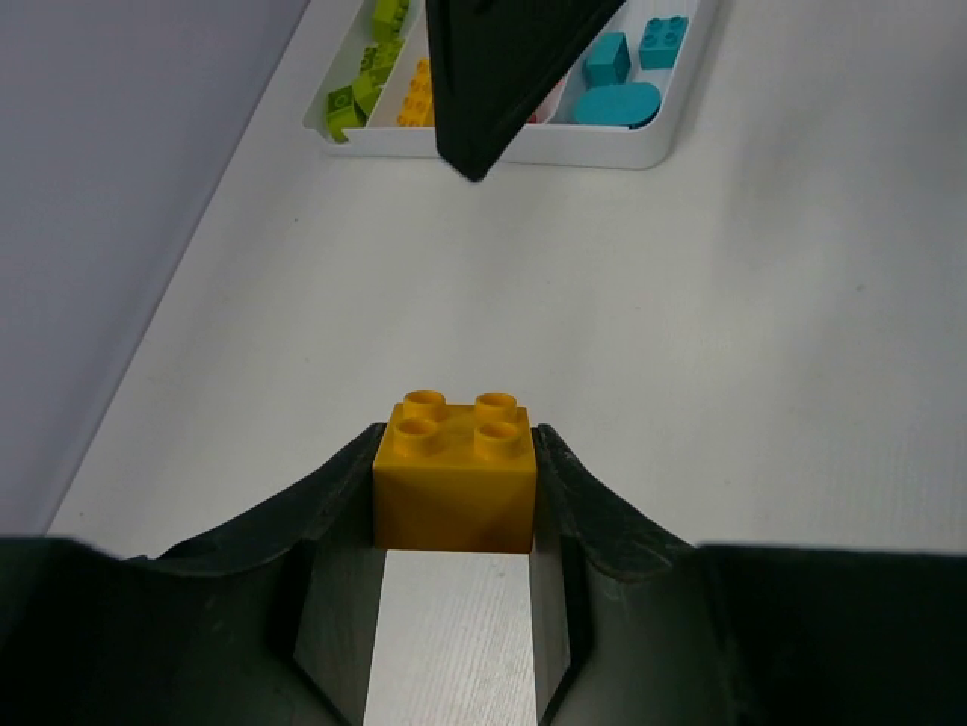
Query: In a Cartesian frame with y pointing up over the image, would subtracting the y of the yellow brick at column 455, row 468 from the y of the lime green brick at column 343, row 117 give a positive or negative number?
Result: Positive
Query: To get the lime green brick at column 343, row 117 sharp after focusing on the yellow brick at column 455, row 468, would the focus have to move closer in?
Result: No
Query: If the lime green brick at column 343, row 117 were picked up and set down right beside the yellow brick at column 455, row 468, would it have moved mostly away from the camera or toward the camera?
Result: Toward the camera
